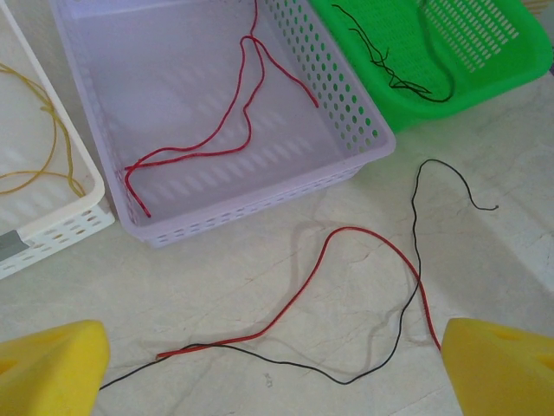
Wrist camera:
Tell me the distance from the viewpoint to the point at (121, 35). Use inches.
16.0 inches
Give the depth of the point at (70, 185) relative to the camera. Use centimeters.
29.7 centimeters
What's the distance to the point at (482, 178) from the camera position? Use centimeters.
43.4 centimeters
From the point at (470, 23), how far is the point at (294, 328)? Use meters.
0.466 meters
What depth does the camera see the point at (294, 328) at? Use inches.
12.7 inches
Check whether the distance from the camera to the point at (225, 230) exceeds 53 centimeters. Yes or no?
No
